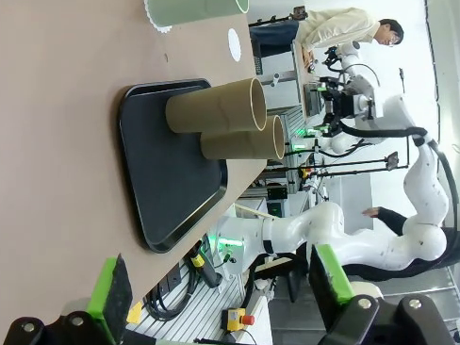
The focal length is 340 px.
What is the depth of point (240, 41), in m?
1.012
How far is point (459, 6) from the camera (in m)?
2.948
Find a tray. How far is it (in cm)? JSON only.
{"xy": [175, 186], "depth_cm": 59.0}
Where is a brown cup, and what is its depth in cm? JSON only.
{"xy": [232, 106], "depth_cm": 51.9}
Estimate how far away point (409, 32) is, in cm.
299.1
